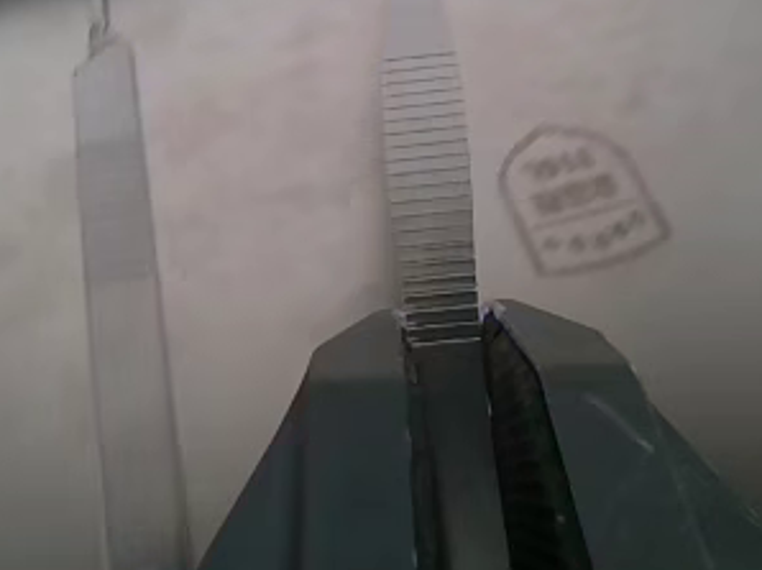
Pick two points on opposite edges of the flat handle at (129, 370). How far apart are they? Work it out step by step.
Real span ≈ 1.0 cm
Opposite edges: (91, 373), (171, 368)
Span in pixels = √((171 − 91)² + (373 − 368)²) = 80 px
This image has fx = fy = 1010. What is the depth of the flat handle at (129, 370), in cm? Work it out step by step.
Depth = focal length × real span / span in pixels = 1010 × 1.0 / 80 = 12.6 cm
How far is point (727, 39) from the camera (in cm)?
14.9
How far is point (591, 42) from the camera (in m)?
0.149
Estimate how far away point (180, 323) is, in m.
0.129
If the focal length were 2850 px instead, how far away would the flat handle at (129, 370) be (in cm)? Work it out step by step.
Depth = focal length × real span / span in pixels = 2850 × 1.0 / 80 = 35.6 cm
